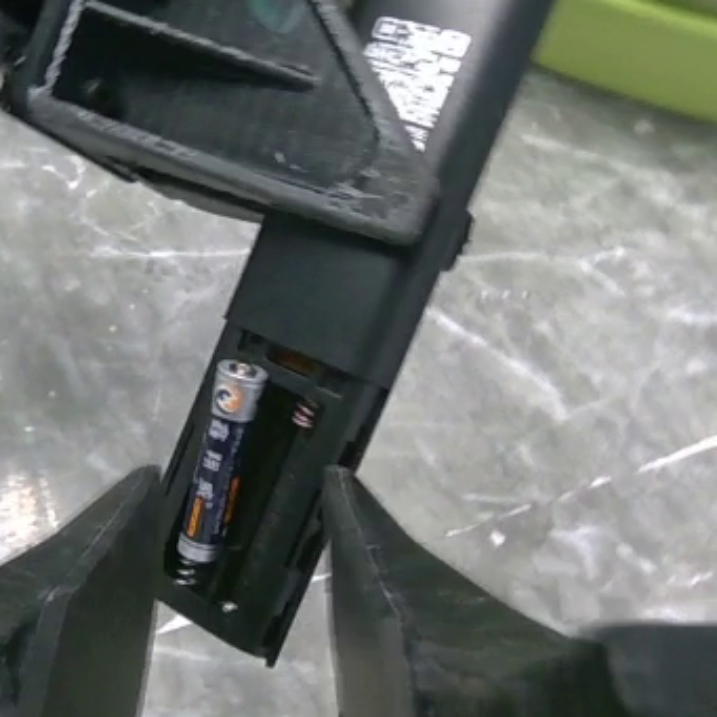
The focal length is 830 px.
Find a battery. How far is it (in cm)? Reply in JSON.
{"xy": [238, 385], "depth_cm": 16.6}
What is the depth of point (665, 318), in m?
0.413
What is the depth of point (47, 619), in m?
0.081
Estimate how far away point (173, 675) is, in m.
0.346
